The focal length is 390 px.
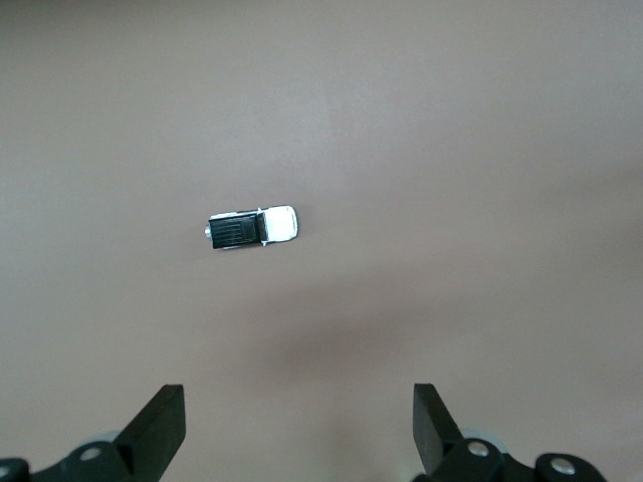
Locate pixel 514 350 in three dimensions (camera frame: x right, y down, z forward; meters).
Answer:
(0.308, 0.171, 0.626)

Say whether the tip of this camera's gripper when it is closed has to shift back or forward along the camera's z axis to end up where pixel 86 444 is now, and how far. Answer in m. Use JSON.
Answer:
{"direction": "back", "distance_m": 0.054}

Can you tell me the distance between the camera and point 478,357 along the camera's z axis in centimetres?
62.6

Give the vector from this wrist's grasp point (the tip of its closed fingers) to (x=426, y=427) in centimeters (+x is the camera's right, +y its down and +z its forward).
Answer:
(4.6, 0.1, -3.0)

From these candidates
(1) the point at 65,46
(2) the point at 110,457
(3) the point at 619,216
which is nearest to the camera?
(2) the point at 110,457

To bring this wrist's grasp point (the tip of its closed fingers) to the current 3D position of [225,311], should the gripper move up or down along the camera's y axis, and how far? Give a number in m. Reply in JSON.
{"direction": "down", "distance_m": 0.043}

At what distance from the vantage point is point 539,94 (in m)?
0.568

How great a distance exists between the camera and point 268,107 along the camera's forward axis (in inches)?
22.39

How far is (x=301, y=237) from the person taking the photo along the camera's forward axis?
0.598 meters

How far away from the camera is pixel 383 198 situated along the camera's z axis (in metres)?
0.589

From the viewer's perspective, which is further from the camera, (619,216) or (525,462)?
(525,462)

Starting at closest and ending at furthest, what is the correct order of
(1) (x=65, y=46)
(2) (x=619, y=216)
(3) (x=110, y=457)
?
(3) (x=110, y=457), (1) (x=65, y=46), (2) (x=619, y=216)

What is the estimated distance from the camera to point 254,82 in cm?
56.3

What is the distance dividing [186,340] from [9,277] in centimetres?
29.1

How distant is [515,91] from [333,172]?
29.3cm

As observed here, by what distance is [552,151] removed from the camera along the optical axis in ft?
1.901

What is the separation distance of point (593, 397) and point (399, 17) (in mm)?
674

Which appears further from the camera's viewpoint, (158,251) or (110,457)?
(158,251)

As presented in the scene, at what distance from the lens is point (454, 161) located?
1.907ft

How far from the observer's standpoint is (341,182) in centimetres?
58.6

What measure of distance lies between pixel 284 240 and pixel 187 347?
0.787 ft

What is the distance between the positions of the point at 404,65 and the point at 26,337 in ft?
2.369

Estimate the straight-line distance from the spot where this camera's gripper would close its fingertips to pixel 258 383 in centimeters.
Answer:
50.3

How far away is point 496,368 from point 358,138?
42.9cm

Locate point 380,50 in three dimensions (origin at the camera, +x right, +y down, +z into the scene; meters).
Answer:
(0.080, -0.280, 0.558)

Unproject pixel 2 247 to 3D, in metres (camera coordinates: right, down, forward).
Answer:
(-0.497, 0.003, 0.596)

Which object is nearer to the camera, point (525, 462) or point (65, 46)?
point (65, 46)
